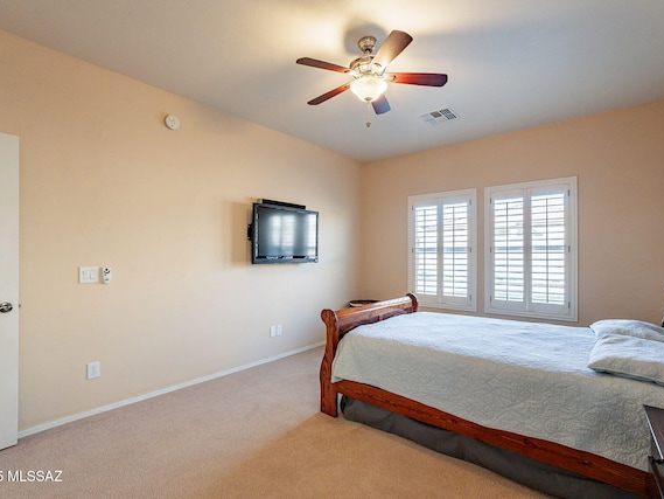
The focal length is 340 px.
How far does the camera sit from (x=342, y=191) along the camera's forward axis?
5214mm

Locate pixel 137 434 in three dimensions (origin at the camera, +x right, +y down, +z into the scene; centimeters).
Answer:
(-141, 134, 247)

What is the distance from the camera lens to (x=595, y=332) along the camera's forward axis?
2517 mm

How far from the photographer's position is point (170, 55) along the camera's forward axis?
2.64 meters

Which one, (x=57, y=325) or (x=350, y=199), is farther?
(x=350, y=199)

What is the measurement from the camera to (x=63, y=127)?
2640mm

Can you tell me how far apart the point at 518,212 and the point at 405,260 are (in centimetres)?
163

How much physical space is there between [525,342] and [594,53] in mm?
2215

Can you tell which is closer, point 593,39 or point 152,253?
point 593,39

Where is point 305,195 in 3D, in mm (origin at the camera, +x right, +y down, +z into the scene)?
(-365, -730, 4611)

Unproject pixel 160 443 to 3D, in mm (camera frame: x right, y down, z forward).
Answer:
(-1184, 1337, 2346)

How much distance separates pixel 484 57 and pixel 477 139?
1.92m

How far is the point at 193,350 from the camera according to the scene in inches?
134

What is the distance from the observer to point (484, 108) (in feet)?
11.4

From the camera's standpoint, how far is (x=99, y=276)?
2811 millimetres

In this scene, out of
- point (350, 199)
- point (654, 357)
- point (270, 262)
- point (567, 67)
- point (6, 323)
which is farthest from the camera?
point (350, 199)

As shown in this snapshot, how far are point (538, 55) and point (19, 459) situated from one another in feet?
14.9

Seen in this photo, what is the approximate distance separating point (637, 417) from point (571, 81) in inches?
106

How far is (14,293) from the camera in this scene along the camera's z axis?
7.67 feet

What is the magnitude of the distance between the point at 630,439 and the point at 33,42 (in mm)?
4416

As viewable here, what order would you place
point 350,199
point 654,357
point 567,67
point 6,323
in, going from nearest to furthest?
point 654,357
point 6,323
point 567,67
point 350,199

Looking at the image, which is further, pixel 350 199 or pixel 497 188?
pixel 350 199

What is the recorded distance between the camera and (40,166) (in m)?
2.53
